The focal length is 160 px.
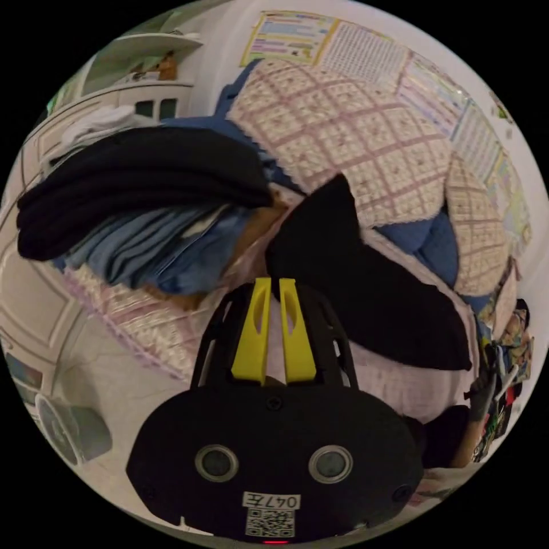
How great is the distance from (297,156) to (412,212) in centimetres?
65.4

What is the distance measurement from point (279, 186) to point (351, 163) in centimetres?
38.2

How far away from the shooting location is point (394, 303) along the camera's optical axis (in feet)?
1.65

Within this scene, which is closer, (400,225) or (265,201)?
(265,201)

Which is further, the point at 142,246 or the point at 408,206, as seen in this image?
the point at 408,206

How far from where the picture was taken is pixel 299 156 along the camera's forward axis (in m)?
0.60

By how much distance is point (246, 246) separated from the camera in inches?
18.32

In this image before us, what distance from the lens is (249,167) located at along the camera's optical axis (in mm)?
287

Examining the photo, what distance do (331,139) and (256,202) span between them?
59.0 cm

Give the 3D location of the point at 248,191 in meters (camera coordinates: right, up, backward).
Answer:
(-0.054, 0.168, -0.284)

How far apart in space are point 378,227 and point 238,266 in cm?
79.0

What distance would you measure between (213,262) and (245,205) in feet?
0.47

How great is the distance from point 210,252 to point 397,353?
62.5 cm

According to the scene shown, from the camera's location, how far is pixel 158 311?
0.31 m

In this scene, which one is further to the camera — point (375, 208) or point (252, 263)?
point (375, 208)

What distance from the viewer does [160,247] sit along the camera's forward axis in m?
0.20

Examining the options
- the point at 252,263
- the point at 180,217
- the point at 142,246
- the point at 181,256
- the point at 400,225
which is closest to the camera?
the point at 142,246

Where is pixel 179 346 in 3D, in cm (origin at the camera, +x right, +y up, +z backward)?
(-20.9, -14.6, -29.2)

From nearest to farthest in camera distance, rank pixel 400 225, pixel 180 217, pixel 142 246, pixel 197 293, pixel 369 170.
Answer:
pixel 142 246, pixel 180 217, pixel 197 293, pixel 369 170, pixel 400 225

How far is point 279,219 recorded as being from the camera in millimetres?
559

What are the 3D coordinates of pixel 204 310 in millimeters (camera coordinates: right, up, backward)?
(-163, -74, -340)

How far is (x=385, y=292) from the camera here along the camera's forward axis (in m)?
0.52

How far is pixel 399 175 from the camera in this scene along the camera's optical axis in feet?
1.81
